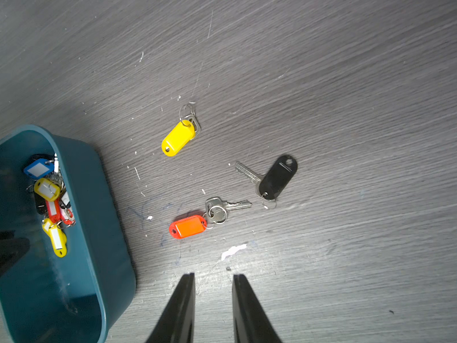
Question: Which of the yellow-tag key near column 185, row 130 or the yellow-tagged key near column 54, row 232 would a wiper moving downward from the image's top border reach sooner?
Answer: The yellow-tag key.

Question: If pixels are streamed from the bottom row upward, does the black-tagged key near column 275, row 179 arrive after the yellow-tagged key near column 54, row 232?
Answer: Yes.

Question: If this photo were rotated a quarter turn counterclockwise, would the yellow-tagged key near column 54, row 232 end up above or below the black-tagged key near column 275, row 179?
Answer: Below.

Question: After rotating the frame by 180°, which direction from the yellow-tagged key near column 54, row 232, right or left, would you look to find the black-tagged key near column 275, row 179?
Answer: Left.

